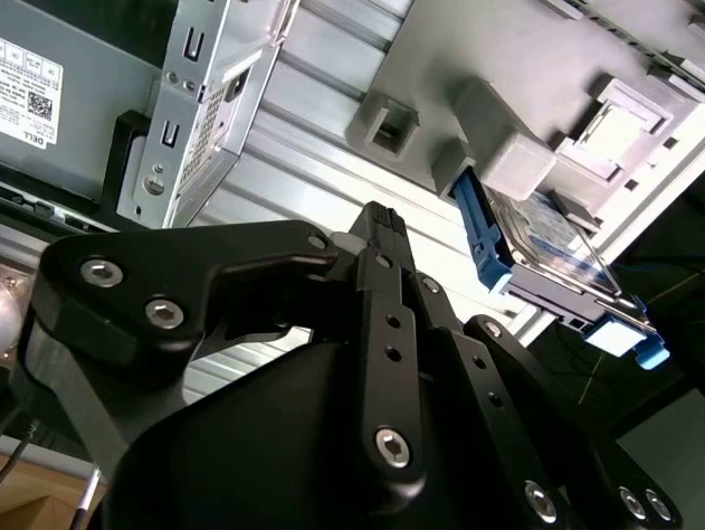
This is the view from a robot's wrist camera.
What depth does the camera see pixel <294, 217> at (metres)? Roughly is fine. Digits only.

0.40

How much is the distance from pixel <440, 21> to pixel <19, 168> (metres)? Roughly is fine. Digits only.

0.27

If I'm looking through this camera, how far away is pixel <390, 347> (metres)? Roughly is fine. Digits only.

0.09

